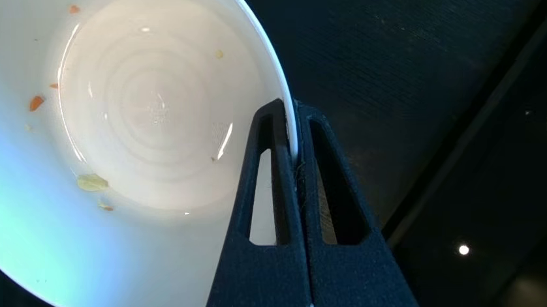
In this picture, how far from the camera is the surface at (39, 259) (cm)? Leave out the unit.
14.8
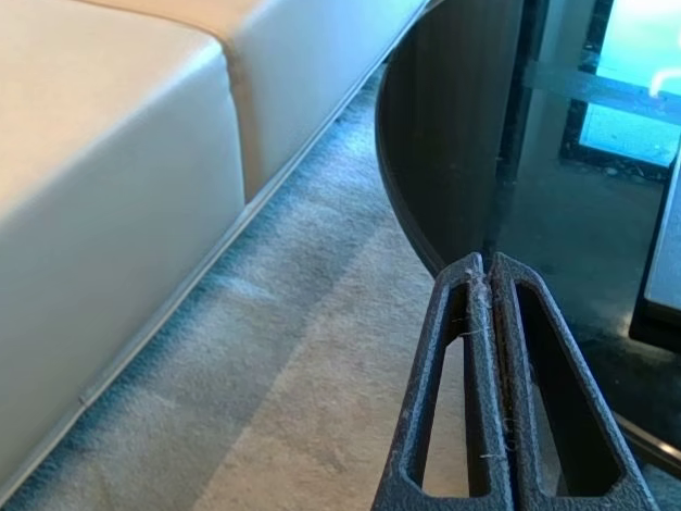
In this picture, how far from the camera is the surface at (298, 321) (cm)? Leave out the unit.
109.4
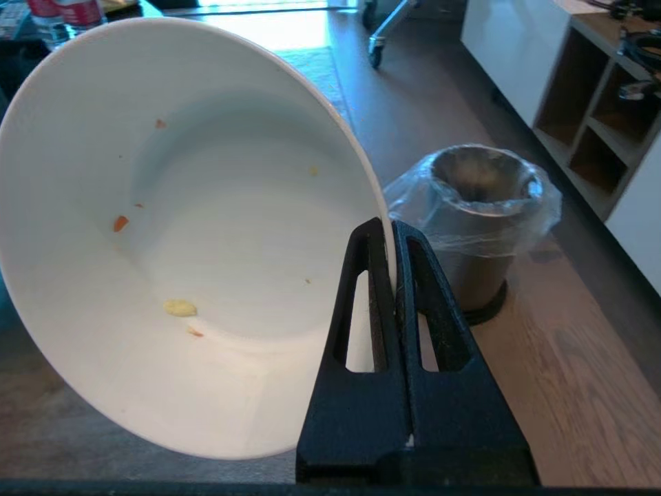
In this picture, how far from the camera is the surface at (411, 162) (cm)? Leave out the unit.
127.1
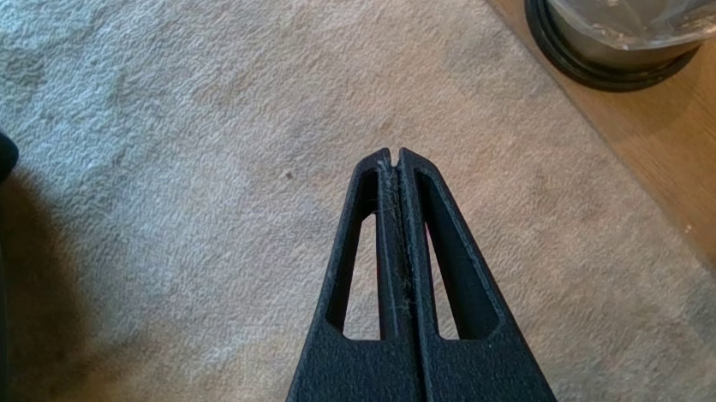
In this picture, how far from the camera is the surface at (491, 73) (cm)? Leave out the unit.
70.2
